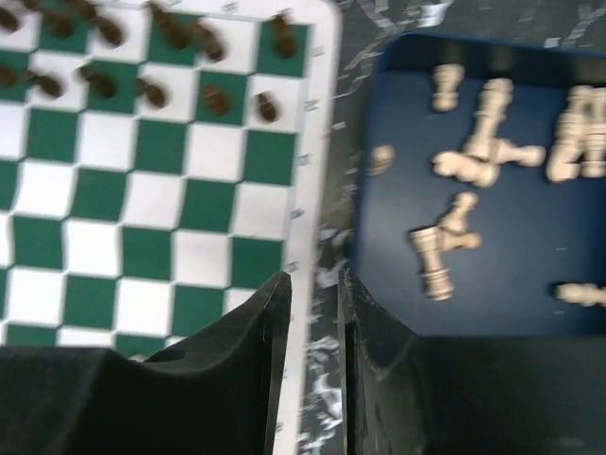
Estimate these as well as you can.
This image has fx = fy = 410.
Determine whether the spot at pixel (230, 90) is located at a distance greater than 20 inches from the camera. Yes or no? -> no
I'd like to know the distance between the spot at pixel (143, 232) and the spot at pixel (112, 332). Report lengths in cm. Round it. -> Just about 7 centimetres.
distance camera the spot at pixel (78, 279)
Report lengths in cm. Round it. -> 29 centimetres or so.
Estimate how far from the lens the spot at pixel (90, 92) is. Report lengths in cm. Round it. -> That's 29 centimetres.
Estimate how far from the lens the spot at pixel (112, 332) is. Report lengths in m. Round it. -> 0.29 metres or so.
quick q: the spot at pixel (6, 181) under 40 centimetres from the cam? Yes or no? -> yes
